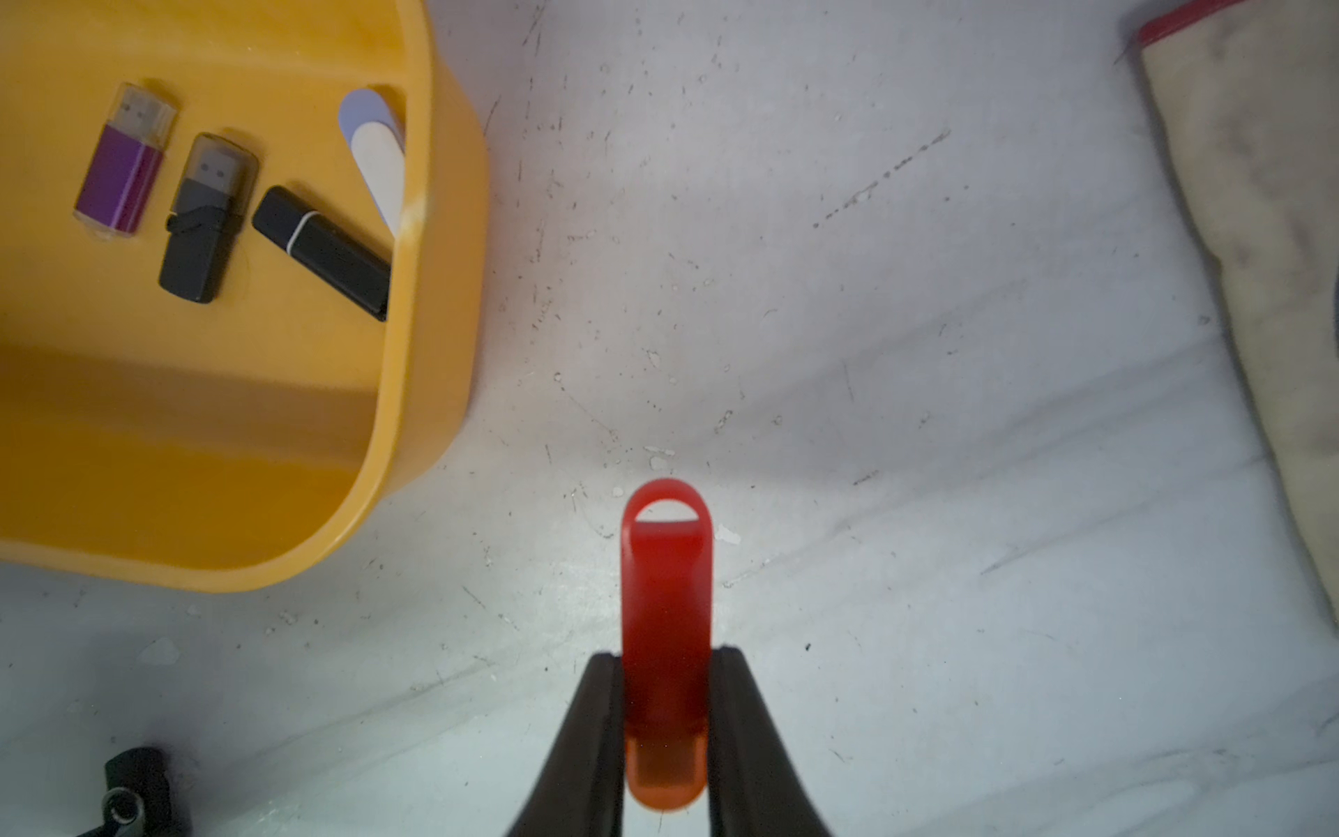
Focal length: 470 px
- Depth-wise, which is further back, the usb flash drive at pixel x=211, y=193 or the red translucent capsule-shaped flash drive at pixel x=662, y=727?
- the usb flash drive
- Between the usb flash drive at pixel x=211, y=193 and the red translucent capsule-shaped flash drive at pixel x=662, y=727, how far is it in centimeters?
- around 21.8 centimetres
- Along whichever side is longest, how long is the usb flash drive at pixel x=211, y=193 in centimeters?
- around 5.5 centimetres
